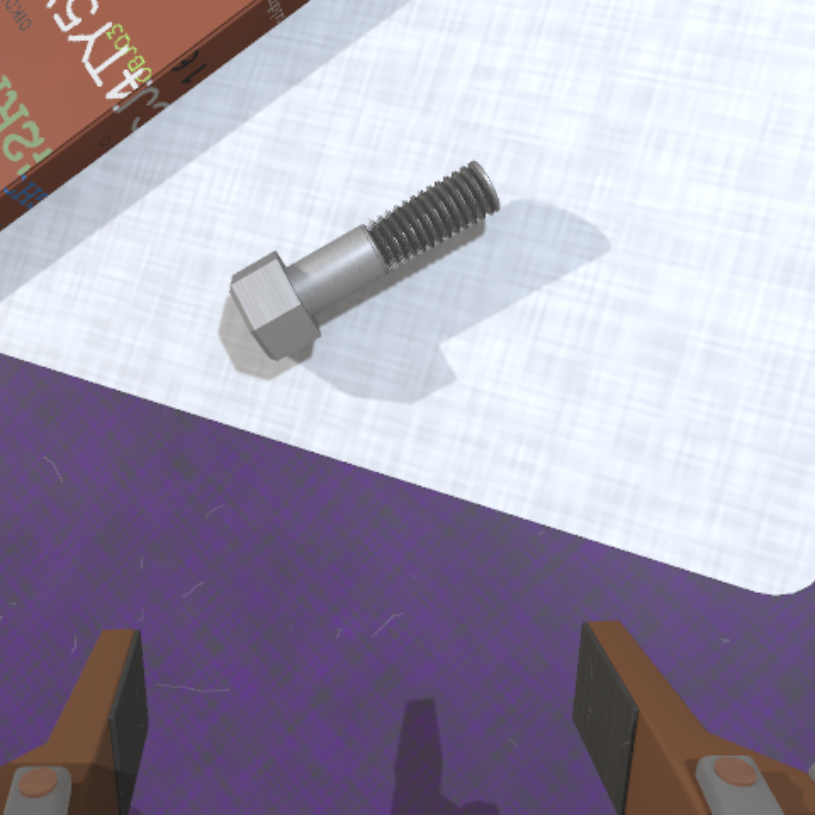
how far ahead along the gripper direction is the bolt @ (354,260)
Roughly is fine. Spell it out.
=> Eleven centimetres
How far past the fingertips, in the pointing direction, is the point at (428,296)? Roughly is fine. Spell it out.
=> Twelve centimetres
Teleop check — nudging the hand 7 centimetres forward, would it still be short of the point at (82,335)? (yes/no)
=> Yes
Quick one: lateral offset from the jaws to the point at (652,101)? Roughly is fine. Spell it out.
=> Right by nine centimetres
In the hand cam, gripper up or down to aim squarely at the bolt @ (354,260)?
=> Up
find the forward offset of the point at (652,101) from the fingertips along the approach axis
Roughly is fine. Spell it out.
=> Thirteen centimetres
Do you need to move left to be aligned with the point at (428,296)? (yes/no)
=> No
